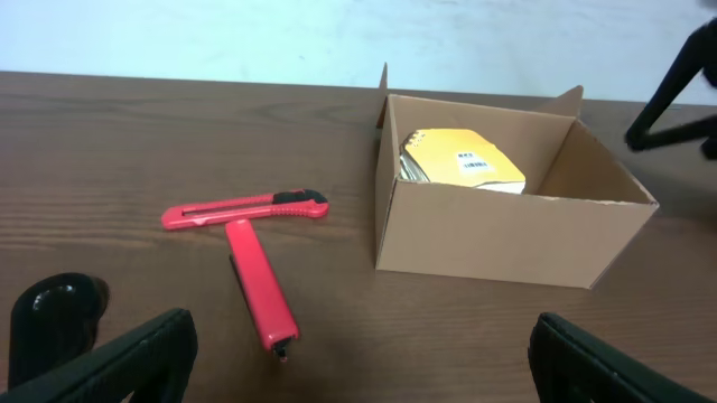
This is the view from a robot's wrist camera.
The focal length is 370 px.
* **real distance the container @ (493, 236) to the knife @ (241, 209):** 0.22 meters
* **the container @ (493, 236) depth:** 0.28 meters
* **the knife @ (241, 209) depth from viewpoint:** 0.34 meters
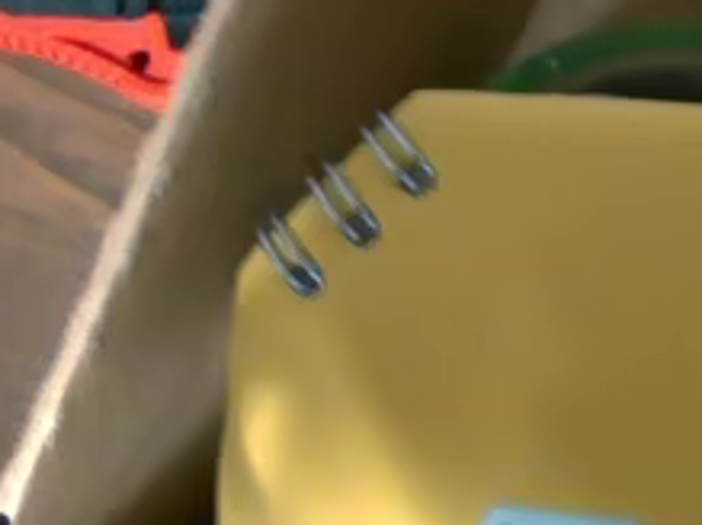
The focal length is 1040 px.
* **real distance the point at (117, 14) to the point at (331, 382):** 0.13 meters
* **the spiral notepad @ (604, 475) depth:** 0.11 meters
* **the point at (687, 510) depth from viewpoint:** 0.10 meters
